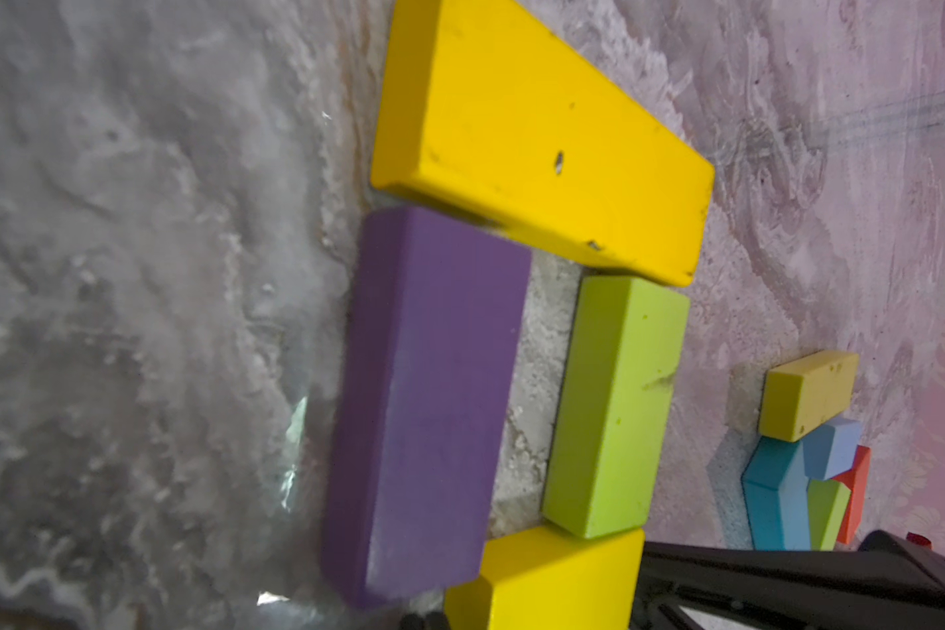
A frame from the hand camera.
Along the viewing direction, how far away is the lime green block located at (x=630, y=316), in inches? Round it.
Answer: Maybe 4 in.
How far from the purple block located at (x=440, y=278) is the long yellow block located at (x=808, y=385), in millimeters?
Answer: My estimate is 211 mm.
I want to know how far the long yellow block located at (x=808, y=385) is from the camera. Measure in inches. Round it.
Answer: It's 8 in away.
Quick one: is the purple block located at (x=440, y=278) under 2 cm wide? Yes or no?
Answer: No
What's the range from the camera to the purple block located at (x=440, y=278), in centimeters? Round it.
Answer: The camera is 7 cm from the purple block located at (x=440, y=278).
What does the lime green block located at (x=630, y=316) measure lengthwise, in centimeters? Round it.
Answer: It measures roughly 6 cm.
